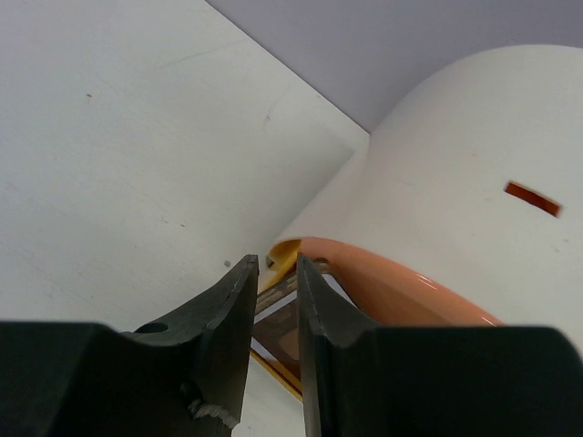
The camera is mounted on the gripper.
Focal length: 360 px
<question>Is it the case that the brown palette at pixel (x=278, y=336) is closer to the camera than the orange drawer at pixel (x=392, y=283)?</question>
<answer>no</answer>
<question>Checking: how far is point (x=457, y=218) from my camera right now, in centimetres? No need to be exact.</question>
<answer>Depth: 15 cm.</answer>
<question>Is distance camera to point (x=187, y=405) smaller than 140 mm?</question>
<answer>yes</answer>
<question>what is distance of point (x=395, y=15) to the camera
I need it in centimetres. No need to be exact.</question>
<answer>I'd say 28 cm.</answer>
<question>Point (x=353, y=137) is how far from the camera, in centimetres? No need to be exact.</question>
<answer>It's about 41 cm away.</answer>
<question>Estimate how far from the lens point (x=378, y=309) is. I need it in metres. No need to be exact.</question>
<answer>Somewhere near 0.16 m.</answer>
